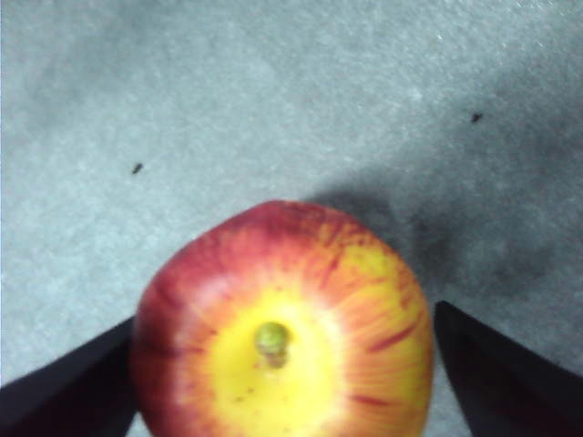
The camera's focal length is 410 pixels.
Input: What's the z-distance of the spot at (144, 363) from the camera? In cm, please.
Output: roughly 8.6 cm
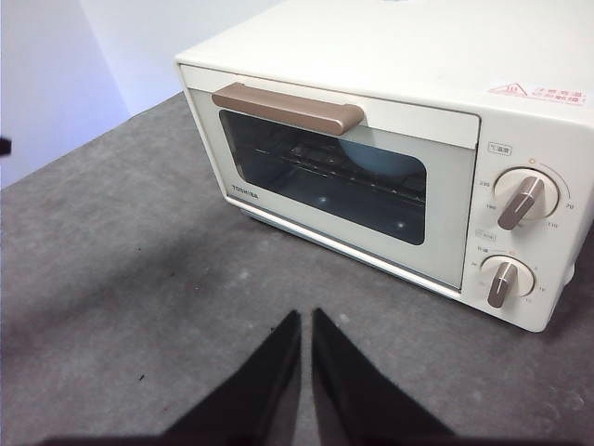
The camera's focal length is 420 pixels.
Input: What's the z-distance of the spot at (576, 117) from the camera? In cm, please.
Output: roughly 21.4 cm
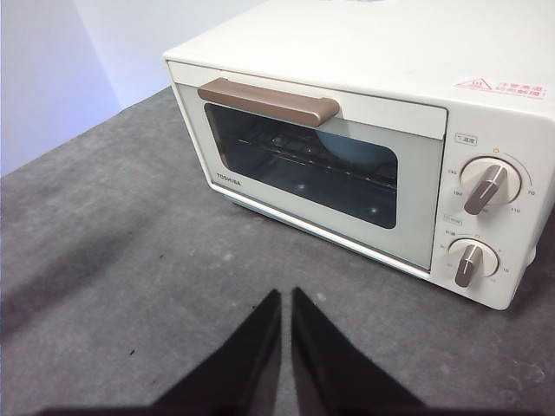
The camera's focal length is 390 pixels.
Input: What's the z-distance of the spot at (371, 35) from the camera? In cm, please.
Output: roughly 34.1 cm
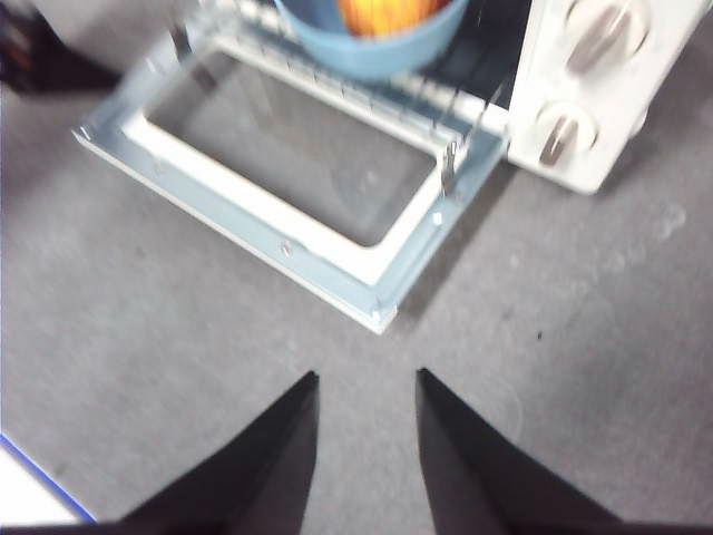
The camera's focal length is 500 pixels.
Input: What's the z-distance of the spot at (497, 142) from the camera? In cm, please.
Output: roughly 35.5 cm
